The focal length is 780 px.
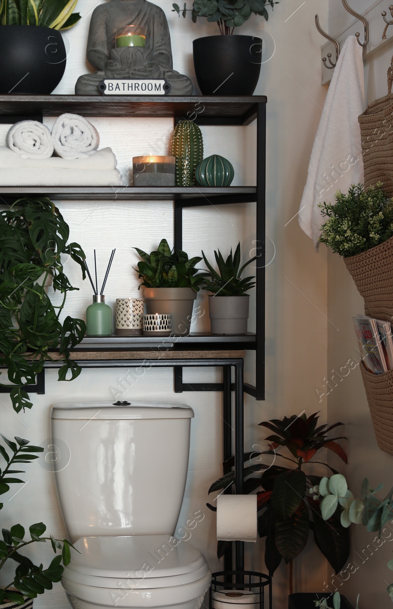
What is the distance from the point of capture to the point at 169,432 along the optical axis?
7.37 ft

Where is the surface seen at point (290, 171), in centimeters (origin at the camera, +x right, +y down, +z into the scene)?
(30, -42, 251)

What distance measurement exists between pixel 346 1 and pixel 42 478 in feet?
5.52

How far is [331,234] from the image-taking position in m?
1.89

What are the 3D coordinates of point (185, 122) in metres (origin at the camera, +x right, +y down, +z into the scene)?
(-0.03, -0.53, 2.32)

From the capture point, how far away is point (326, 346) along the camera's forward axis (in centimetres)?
253

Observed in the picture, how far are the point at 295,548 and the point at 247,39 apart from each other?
142cm

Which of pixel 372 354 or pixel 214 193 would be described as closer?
pixel 372 354

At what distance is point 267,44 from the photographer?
2.51m

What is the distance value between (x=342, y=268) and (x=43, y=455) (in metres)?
1.08

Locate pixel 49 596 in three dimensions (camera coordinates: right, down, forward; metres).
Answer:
(-0.46, 0.90, 2.35)

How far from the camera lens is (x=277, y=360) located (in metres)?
2.51

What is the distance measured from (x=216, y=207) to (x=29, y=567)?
48.1 inches

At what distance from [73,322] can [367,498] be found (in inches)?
42.4

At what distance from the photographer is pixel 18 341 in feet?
6.87

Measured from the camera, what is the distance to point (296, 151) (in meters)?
2.52

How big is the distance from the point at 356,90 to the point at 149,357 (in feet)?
2.97

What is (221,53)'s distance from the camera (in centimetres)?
224

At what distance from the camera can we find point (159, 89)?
87.8 inches

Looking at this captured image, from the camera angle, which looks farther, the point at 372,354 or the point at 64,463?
the point at 64,463
